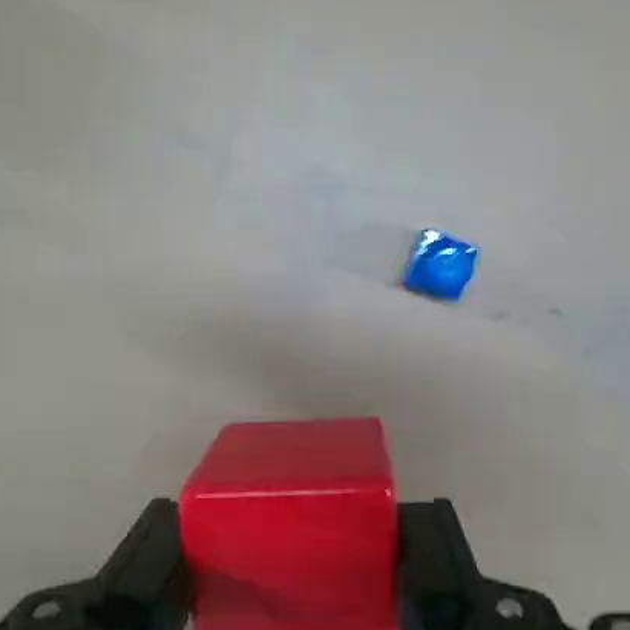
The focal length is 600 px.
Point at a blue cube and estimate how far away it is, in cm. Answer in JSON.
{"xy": [439, 273], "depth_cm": 30.5}
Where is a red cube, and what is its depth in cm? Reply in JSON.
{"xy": [324, 615], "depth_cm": 12.4}
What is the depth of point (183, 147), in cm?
33.9
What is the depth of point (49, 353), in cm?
35.5
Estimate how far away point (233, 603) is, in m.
0.12
